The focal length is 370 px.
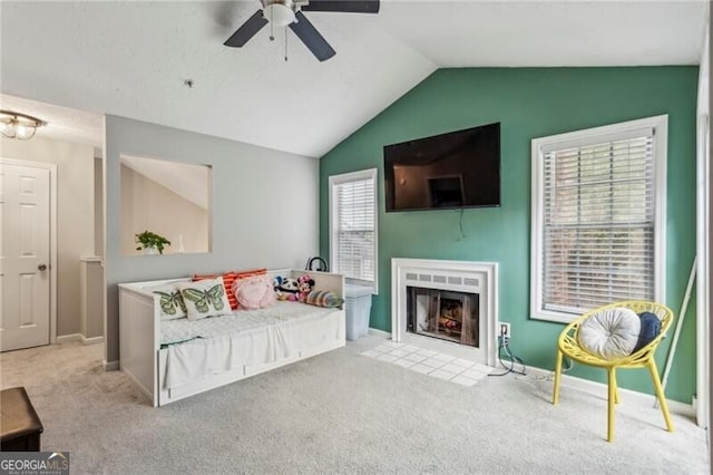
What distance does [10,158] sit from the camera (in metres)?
3.81

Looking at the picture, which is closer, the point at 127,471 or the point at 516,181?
the point at 127,471

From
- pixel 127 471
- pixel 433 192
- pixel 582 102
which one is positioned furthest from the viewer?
pixel 433 192

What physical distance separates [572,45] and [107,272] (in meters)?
4.12

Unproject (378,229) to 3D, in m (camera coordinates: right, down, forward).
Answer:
(0.26, -0.10, 4.39)

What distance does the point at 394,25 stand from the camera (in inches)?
113

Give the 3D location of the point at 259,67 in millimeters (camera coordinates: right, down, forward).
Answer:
(-831, -1449, 3131)

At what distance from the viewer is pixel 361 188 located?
463 centimetres

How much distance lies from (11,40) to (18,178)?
6.79 ft

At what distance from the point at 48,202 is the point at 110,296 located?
1644mm

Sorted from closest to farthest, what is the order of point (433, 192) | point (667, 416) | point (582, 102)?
point (667, 416) → point (582, 102) → point (433, 192)

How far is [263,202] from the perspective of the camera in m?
4.48

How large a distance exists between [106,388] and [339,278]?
7.29 ft

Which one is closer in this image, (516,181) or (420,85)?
(516,181)

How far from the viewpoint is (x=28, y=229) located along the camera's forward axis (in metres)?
3.93

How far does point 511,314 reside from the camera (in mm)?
3309

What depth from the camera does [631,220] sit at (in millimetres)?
2691

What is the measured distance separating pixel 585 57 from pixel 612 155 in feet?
2.45

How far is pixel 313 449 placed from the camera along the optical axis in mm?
2104

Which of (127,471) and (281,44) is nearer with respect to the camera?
(127,471)

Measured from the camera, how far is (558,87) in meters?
3.02

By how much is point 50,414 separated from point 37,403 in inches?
11.5

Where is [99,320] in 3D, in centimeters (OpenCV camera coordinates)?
(-292, 94, 417)
